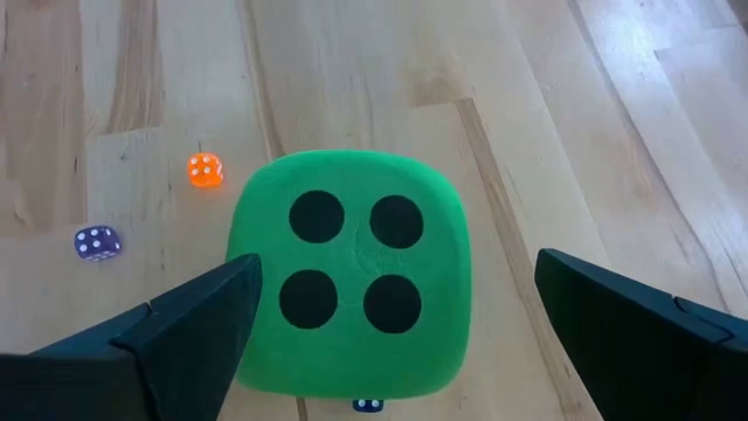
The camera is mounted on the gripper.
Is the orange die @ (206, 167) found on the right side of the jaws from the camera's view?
no
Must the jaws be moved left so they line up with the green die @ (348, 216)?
yes
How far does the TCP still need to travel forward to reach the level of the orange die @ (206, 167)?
Around 4 in to go.
